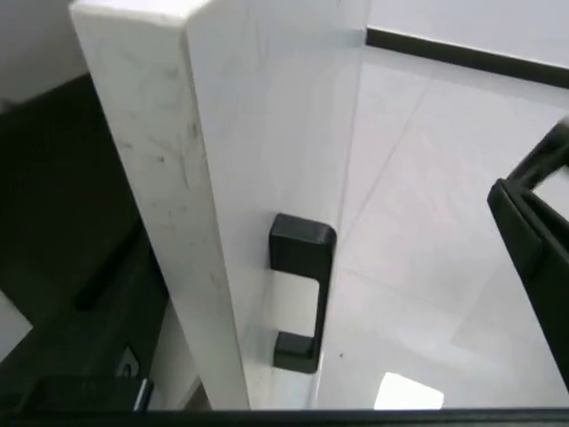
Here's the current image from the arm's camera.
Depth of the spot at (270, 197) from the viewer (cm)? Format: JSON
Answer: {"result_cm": 11.1}
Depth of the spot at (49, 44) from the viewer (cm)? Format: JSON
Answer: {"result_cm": 16.2}
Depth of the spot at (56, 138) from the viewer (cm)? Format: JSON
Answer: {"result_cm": 17.5}
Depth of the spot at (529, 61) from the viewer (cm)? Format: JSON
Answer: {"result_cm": 145.3}
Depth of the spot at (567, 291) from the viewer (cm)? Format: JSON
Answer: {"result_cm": 8.4}
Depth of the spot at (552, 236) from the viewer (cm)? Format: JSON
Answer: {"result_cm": 9.4}
